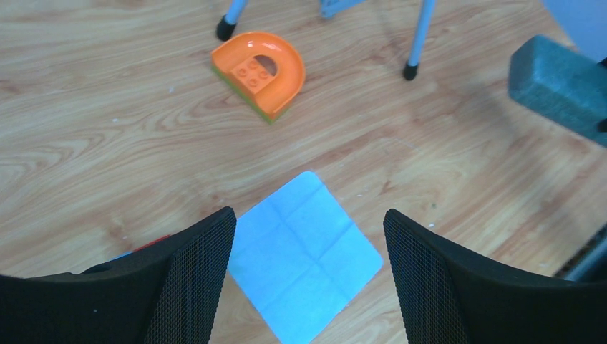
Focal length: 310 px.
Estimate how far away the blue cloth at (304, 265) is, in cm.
31.7
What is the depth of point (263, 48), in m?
0.350
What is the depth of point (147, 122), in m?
0.319
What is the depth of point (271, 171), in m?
0.338
